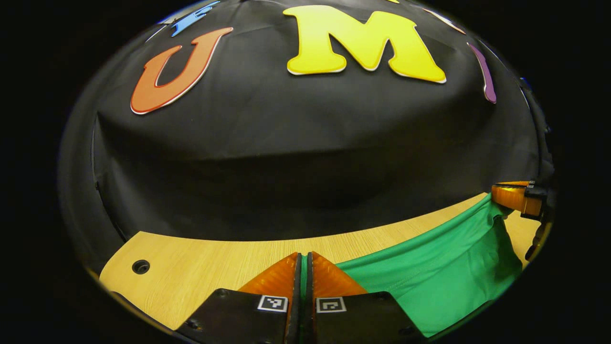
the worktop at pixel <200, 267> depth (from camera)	0.16 m
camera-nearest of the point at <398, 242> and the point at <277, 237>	the point at <398, 242>
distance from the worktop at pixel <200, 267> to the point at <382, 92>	0.47 m
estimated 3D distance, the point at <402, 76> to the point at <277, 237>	0.46 m
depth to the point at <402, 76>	0.20 m
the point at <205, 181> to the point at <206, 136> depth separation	0.04 m
